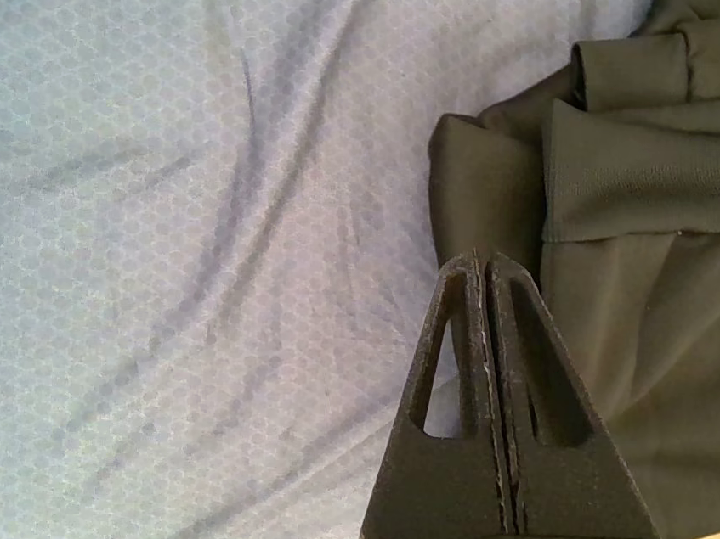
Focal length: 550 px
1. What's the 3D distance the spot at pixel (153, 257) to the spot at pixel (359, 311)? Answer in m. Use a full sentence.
The direct distance between the spot at pixel (153, 257) and the spot at pixel (359, 311) works out to 0.100 m.
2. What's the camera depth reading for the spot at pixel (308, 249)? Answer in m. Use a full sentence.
Relative to the camera, the spot at pixel (308, 249) sits at a depth of 0.279 m.
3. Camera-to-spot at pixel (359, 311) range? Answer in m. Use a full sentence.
The spot at pixel (359, 311) appears at a camera distance of 0.288 m.
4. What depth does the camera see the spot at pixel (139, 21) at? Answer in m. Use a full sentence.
The range from the camera to the spot at pixel (139, 21) is 0.259 m.
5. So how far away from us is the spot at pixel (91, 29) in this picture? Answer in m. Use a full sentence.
The depth at the spot at pixel (91, 29) is 0.257 m.
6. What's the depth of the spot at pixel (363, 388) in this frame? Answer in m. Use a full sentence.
In camera coordinates, the spot at pixel (363, 388) has a depth of 0.292 m.
